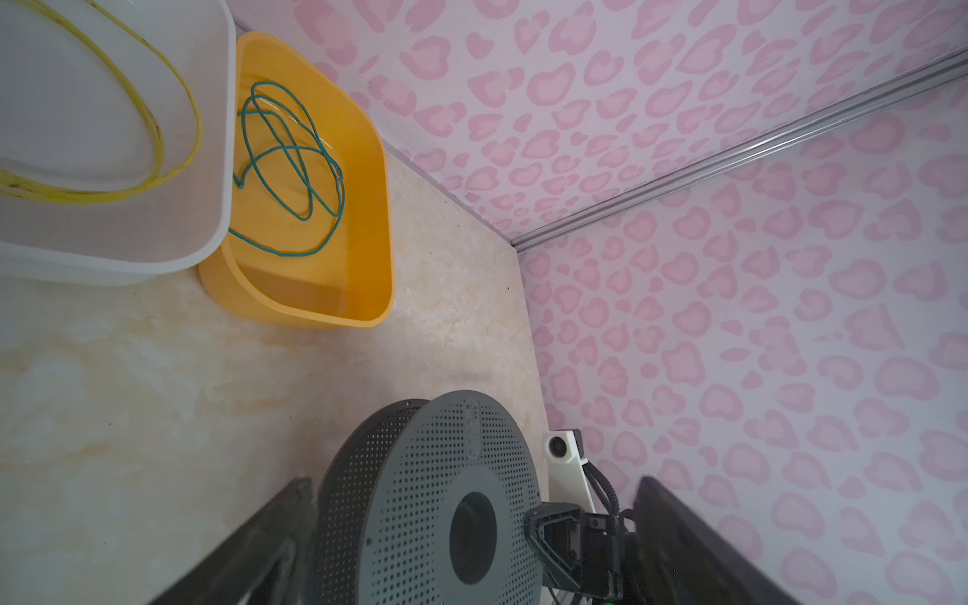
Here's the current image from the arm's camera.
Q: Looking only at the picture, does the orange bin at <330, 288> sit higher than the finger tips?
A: yes
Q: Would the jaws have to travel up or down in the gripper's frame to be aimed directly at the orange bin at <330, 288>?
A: down
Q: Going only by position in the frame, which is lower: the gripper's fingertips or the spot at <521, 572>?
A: the spot at <521, 572>
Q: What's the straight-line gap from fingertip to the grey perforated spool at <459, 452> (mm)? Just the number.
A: 180
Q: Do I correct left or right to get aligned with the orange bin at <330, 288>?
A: left
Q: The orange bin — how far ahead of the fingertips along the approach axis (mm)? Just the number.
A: 272
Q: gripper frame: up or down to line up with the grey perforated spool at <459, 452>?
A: down
